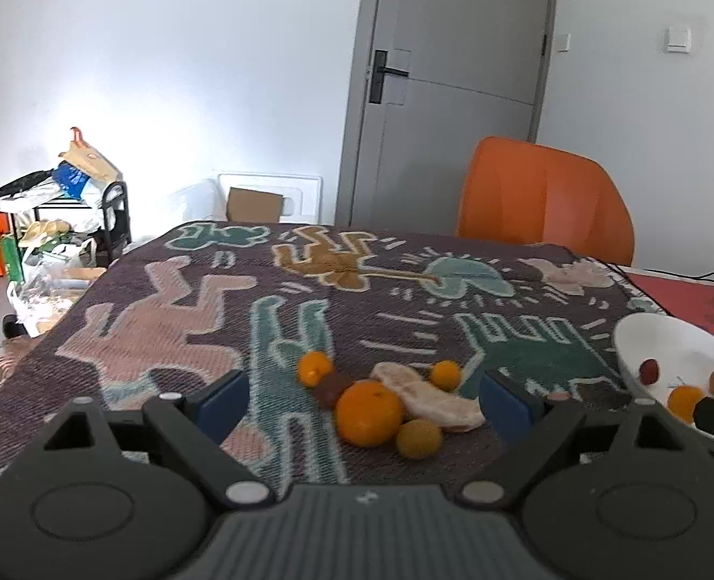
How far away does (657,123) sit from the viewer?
3.000 ft

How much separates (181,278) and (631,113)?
1.400 metres

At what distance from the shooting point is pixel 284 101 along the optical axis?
154.7 centimetres

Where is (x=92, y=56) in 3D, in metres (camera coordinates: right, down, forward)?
(-1.239, -1.069, 1.330)

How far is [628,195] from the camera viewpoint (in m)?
1.092

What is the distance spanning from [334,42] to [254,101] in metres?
0.418

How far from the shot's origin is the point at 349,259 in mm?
472

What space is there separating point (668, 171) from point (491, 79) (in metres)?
0.942

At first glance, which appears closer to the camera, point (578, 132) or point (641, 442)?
point (641, 442)

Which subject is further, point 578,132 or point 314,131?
point 314,131

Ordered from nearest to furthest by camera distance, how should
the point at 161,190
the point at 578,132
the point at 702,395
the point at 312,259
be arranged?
the point at 702,395, the point at 312,259, the point at 578,132, the point at 161,190

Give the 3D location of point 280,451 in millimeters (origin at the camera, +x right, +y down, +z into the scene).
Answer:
(-46, 97, 226)

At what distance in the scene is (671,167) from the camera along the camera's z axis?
883 millimetres

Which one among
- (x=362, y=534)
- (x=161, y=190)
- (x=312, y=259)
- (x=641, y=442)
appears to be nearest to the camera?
(x=362, y=534)

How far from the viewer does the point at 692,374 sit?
31.1 cm

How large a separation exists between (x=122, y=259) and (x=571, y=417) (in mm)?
475

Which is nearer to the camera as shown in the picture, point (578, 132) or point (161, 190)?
point (578, 132)

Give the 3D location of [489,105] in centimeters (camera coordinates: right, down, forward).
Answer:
(59.6, -82.8, 160.7)

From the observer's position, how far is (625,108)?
1056 mm

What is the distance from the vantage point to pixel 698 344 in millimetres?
326

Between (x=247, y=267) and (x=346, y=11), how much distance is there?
4.837 feet

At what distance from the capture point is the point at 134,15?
1275 millimetres

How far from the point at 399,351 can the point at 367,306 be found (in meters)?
0.069
